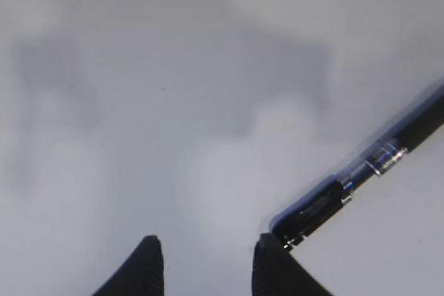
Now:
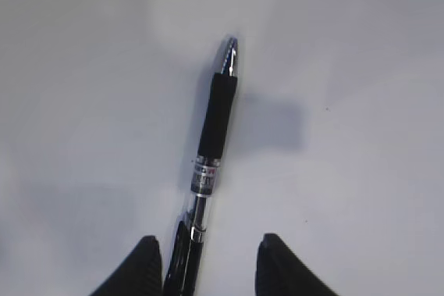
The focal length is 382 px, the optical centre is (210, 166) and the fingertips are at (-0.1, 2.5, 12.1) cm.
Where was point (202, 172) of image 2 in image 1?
[394, 156]
